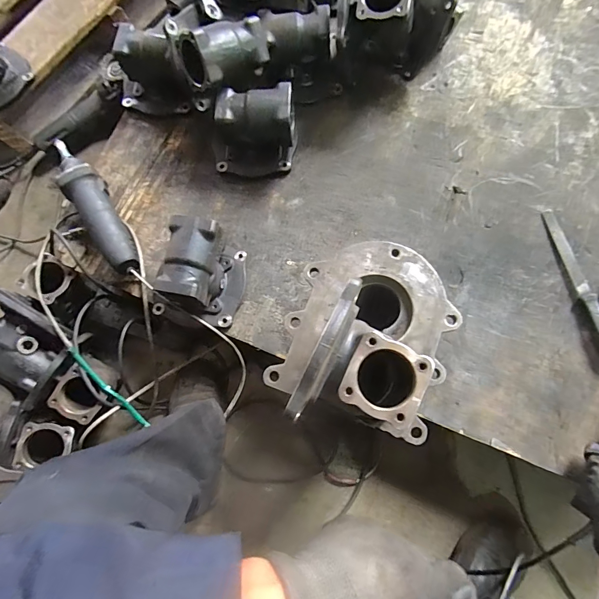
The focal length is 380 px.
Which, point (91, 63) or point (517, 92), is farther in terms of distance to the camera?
point (91, 63)

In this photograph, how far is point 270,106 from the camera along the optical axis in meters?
0.615

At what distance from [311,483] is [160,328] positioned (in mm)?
411

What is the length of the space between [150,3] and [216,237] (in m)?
0.848

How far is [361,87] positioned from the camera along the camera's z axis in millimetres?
736

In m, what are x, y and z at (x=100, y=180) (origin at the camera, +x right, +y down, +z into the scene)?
(-0.355, -0.212, 0.679)

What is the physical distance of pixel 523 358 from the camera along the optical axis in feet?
1.981

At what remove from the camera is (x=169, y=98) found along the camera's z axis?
0.759 meters

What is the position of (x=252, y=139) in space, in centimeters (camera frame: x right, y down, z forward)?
(-8.2, -27.7, 66.0)

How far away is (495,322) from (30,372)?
78.5 cm

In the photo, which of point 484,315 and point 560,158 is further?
point 560,158

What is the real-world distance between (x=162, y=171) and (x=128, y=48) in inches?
8.26

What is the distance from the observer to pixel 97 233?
2.074 ft

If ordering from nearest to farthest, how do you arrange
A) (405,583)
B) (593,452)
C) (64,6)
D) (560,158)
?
(405,583) < (593,452) < (560,158) < (64,6)

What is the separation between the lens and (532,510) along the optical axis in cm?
72.2

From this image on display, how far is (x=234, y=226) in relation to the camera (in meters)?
0.695

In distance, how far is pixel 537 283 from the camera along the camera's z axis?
631 mm

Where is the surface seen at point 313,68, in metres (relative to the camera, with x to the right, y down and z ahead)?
(0.026, -0.435, 0.718)

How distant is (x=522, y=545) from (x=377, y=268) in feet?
1.723

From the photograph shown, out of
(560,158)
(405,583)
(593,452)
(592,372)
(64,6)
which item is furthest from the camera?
(64,6)

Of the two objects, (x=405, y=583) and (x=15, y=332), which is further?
(x=15, y=332)

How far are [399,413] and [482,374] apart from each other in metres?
0.333

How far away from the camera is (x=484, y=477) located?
0.689 metres
